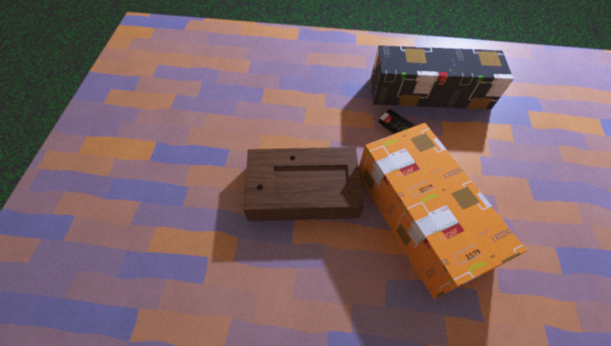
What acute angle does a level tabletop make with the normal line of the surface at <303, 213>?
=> Roughly 0°.
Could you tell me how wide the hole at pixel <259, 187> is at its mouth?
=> Roughly 0.9 centimetres.
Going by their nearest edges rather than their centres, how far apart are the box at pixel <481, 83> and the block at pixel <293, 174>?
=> Roughly 12.2 centimetres.
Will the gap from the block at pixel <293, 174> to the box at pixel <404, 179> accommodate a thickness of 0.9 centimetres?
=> No.
